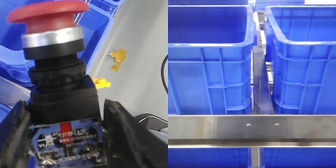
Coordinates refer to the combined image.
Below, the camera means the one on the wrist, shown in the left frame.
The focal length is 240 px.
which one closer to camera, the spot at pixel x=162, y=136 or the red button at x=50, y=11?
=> It's the red button at x=50, y=11.
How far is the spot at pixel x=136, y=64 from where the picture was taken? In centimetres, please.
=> 116.7 cm, roughly.
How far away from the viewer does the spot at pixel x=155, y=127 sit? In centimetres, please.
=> I'd say 110.1 cm.
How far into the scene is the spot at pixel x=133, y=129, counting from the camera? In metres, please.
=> Depth: 0.088 m.
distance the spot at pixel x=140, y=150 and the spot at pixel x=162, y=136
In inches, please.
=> That's roughly 38.3 in.
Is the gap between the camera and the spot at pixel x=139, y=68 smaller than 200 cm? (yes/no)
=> yes
